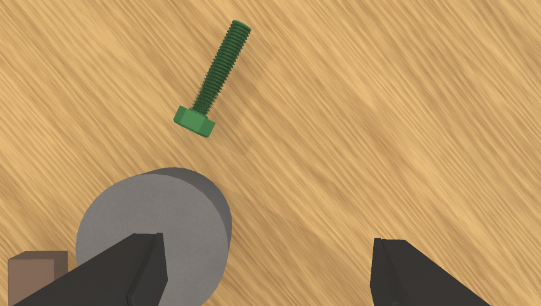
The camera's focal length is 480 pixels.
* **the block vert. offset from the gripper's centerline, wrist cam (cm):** down by 7.0
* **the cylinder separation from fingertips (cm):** 8.8
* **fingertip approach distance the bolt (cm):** 12.7
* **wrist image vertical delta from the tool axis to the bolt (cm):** up by 0.4
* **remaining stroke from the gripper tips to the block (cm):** 8.4
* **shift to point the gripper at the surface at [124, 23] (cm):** left by 7.5, up by 2.7
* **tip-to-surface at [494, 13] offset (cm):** right by 10.1, up by 3.0, forward by 16.3
